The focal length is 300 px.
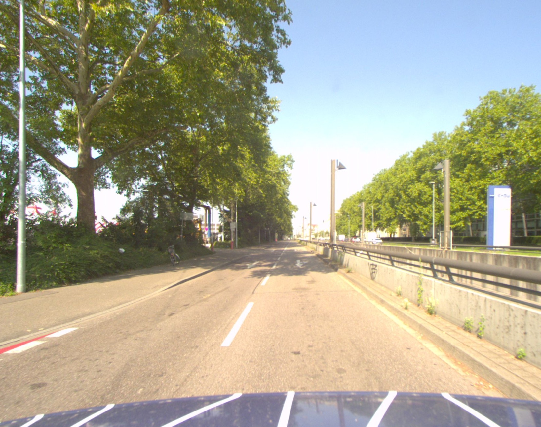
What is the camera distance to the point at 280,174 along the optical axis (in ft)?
146

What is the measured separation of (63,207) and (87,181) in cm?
198

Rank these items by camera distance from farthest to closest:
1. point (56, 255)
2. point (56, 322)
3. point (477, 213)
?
point (477, 213) > point (56, 255) > point (56, 322)

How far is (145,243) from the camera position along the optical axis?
16.7 m

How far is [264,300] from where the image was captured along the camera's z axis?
816cm

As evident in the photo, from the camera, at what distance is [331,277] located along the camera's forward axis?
12086 mm

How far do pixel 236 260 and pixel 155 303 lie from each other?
1350 cm

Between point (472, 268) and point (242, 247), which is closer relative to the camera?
point (472, 268)

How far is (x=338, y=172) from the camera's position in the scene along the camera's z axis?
67.5ft

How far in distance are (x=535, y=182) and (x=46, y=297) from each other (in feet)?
114

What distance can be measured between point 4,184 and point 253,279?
27.5 ft

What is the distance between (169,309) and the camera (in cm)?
754

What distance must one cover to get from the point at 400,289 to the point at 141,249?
13889 mm

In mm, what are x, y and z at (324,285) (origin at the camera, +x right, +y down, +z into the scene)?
(1925, 2536, 10233)

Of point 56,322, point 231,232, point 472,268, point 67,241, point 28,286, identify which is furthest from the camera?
point 231,232

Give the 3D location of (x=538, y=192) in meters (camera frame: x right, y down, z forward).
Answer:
(26.09, -2.01, 27.58)

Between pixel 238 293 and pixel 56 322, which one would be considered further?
pixel 238 293

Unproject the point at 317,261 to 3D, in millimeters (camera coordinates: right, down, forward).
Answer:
(3287, 3266, 19932)

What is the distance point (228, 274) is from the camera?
14148mm

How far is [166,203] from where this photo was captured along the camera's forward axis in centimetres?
1921

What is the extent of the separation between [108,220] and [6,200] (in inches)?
271

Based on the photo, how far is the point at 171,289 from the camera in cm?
1015
